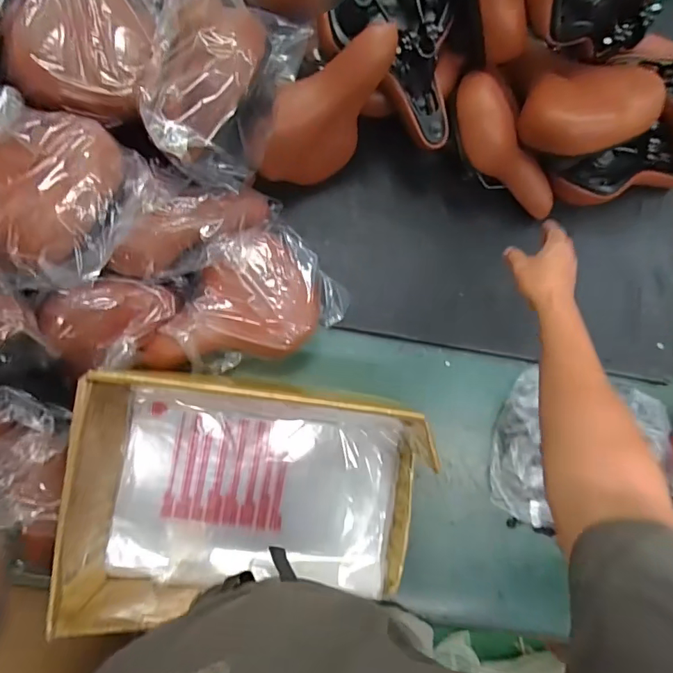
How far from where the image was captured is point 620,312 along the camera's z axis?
2.624ft

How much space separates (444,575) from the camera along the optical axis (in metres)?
0.761

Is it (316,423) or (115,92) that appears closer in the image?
(115,92)

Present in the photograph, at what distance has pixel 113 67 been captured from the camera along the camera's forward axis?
0.581 metres

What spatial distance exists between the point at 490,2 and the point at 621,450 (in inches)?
21.81

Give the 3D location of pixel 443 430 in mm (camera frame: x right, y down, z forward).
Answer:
(179, 157, 788)

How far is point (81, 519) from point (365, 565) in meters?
0.373

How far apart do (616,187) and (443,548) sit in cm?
64.1

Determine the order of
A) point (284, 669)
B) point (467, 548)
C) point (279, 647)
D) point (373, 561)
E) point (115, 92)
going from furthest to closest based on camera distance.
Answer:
point (467, 548), point (373, 561), point (115, 92), point (279, 647), point (284, 669)

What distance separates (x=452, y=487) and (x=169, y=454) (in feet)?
1.477

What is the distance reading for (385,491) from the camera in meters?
0.717

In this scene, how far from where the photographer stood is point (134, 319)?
64.4 centimetres

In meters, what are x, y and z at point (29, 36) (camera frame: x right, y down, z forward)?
(-0.356, -0.347, 0.548)

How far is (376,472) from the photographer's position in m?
0.718

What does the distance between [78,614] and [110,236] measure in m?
0.440

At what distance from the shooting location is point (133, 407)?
2.219ft

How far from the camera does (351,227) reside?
782 mm

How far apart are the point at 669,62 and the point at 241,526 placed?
93.8 centimetres

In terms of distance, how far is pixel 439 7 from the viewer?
0.660 m

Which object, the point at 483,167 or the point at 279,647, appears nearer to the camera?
the point at 279,647

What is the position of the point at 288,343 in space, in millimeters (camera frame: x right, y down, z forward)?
(-66, 10, 660)

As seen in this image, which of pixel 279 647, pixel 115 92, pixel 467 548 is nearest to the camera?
pixel 279 647

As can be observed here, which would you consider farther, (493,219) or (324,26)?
(493,219)
